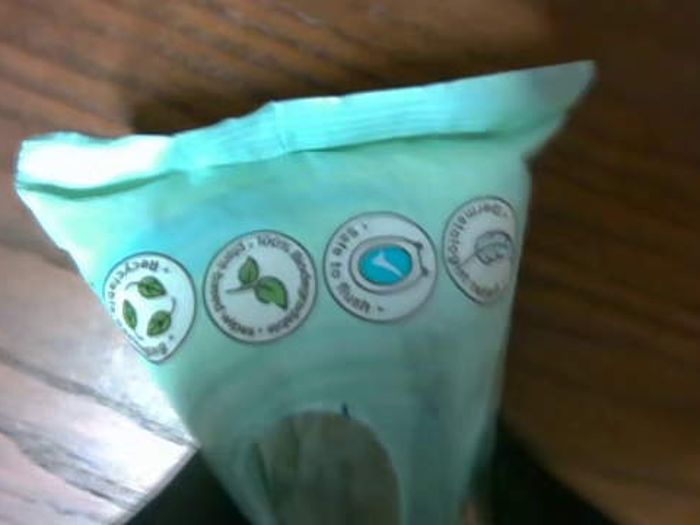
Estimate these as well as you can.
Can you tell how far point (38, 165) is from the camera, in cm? Roughly 8.4 cm.
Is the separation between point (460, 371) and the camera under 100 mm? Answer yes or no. Yes
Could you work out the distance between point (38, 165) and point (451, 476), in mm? Roughly 91 mm in a straight line.
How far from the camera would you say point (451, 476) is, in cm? About 7.9 cm.
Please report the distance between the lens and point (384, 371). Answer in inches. The camera is 3.0 in from point (384, 371).
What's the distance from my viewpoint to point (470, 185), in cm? Roughly 8.1 cm.
